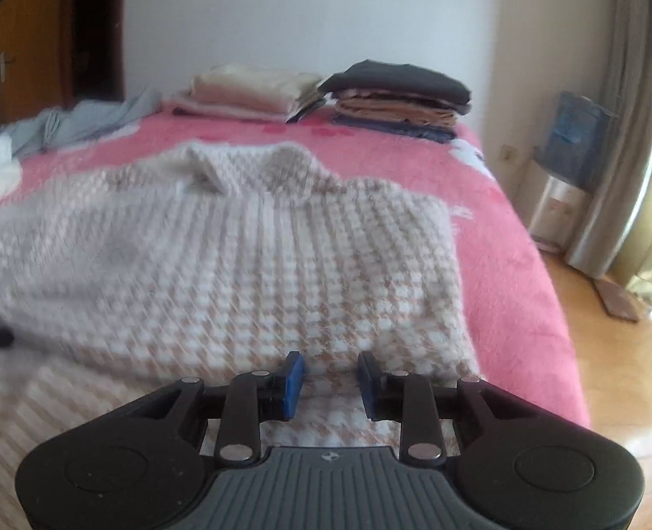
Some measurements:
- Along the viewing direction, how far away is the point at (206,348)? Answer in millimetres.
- 153 millimetres.
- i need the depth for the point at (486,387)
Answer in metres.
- 0.081 metres, roughly.
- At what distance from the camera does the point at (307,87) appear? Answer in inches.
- 23.3 inches from the camera.
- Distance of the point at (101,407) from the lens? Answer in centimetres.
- Roughly 11.4 centimetres.
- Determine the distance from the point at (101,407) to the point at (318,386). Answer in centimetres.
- About 10.8 centimetres.
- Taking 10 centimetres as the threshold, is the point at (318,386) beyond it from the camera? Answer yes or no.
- Yes
